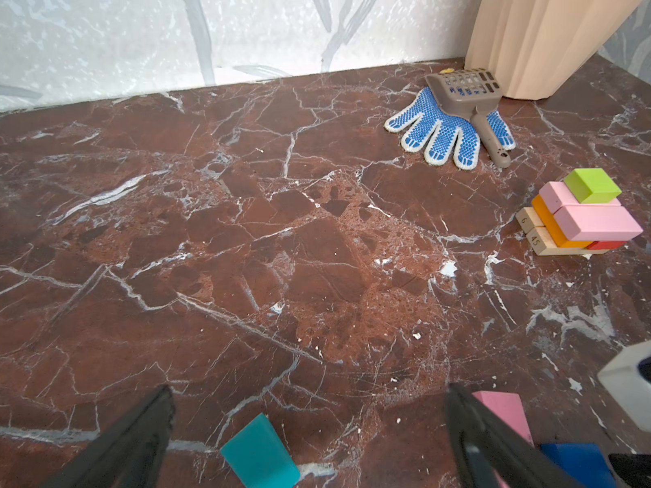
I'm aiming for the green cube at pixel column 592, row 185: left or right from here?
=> Right.
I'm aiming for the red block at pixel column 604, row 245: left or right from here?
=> Right.
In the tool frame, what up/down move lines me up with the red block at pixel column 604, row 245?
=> Down 3.5 cm.
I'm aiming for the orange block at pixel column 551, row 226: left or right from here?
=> Right.
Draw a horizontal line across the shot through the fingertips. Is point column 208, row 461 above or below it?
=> Below.
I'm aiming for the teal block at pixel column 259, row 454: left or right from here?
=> Left.
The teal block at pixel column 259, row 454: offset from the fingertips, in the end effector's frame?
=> Left 2.7 cm, then down 9.5 cm, then forward 3.4 cm.
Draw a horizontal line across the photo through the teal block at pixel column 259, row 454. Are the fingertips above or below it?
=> Above.
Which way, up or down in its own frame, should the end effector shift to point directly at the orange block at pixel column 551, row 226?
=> Down.
